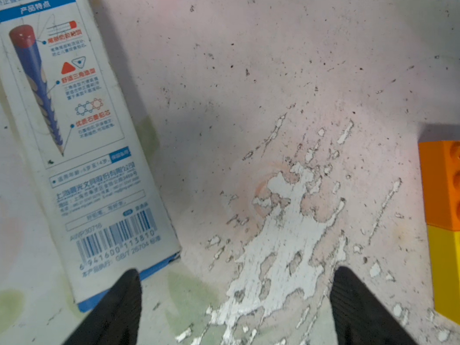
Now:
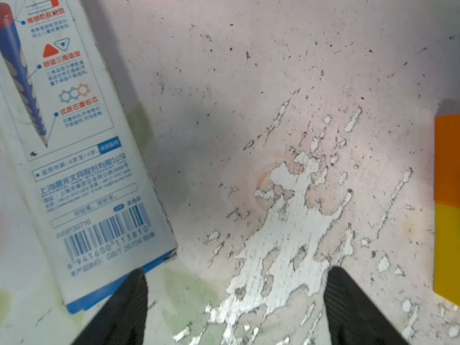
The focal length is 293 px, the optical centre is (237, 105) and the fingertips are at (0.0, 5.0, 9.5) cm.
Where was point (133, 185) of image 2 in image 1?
[141, 192]
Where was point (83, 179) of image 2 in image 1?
[95, 186]
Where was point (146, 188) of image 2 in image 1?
[153, 194]
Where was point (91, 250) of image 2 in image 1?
[101, 252]
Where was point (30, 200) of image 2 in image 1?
[46, 205]
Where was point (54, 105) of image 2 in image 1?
[70, 117]
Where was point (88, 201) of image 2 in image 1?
[100, 206]
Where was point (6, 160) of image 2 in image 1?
[25, 168]
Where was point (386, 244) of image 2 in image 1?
[377, 251]
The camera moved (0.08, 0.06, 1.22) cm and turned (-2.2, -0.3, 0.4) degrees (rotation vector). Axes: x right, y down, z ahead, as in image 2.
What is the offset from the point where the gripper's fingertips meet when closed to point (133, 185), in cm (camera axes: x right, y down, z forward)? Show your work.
Same point in image 1: (141, 192)
Lens distortion: small
With the camera's turn undone = (141, 192) rotated by (2.2, 0.3, -0.4) degrees = (144, 180)
Shift in x = 144 - 133 = 11 px
Pixels from centre = 144 - 237 = -93 px
Depth = (focal length × move right - pixels from centre × move ahead) / shift = (293 × 0.08 - (-93) × 1.22) / 11 = (23.44 - (-113.46)) / 11 = 136.9 / 11 = 12.4 cm
Right of the camera ≈ -4.4 cm
Down from the camera ≈ 3.2 cm
Offset = (right, down, depth) - fingertips = (-4.4, 3.2, 12.4) - (0.0, 5.0, 9.5) = (-4.4, -1.8, 2.9) cm
Would the fingertips close on that exact spot? no
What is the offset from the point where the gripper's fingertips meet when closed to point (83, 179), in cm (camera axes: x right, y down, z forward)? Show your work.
Same point in image 1: (95, 186)
Lens distortion: small
With the camera's turn undone = (95, 186) rotated by (2.2, 0.3, -0.4) degrees = (99, 175)
Shift in x = 99 - 83 = 16 px
Pixels from centre = 99 - 237 = -138 px
Depth = (focal length × move right - pixels from centre × move ahead) / shift = (293 × 0.08 - (-138) × 1.22) / 16 = (23.44 - (-168.36)) / 16 = 191.8 / 16 = 12.0 cm
Right of the camera ≈ -6.3 cm
Down from the camera ≈ 2.8 cm
Offset = (right, down, depth) - fingertips = (-6.3, 2.8, 12.0) - (0.0, 5.0, 9.5) = (-6.3, -2.2, 2.5) cm
Would the fingertips close on that exact spot? no
